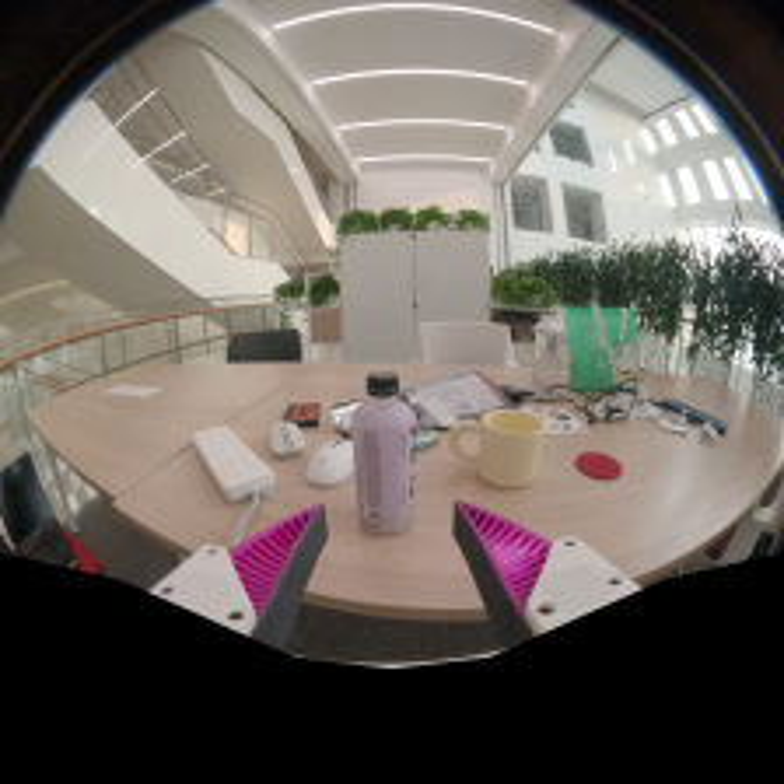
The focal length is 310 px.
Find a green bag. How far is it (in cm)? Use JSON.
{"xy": [603, 341], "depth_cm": 74.9}
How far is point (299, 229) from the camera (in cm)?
614.4
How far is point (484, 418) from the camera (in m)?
0.42
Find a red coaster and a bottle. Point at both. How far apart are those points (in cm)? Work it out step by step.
Red coaster: pixel (593, 463), depth: about 42.0 cm
Bottle: pixel (383, 428), depth: about 27.9 cm
Gap in the image plane: about 35.3 cm
Depth gap = 42.0 - 27.9 = 14.1 cm
Straight-line distance = sqrt(gap in the image plane^2 + depth gap^2) = sqrt(35.3^2 + 14.1^2) = 38.0 cm
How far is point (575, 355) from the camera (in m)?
0.82
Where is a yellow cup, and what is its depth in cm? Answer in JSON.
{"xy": [509, 453], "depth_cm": 37.4}
